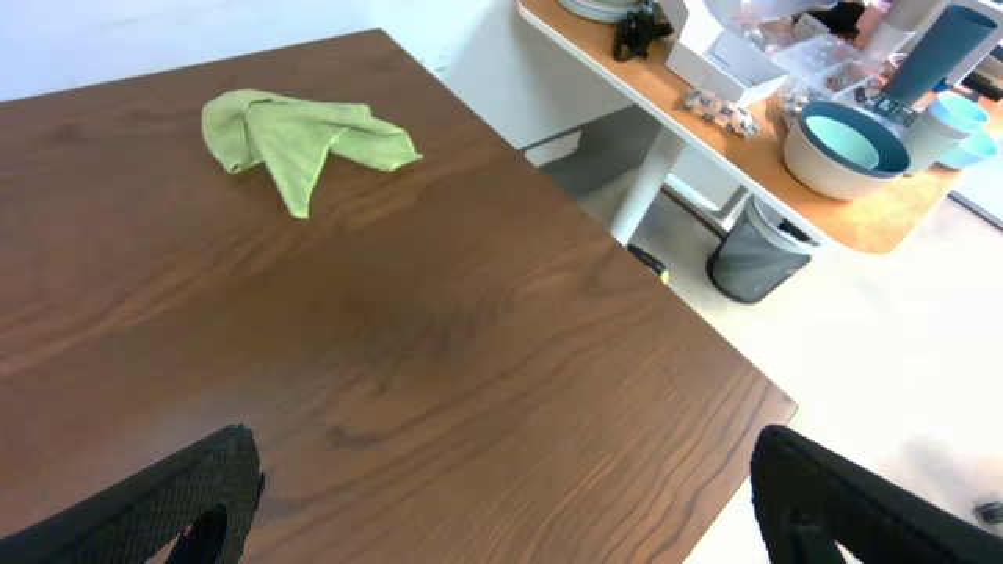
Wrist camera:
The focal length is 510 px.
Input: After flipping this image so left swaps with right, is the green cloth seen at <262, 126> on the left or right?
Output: Right
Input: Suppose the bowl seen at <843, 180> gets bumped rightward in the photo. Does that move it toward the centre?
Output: No
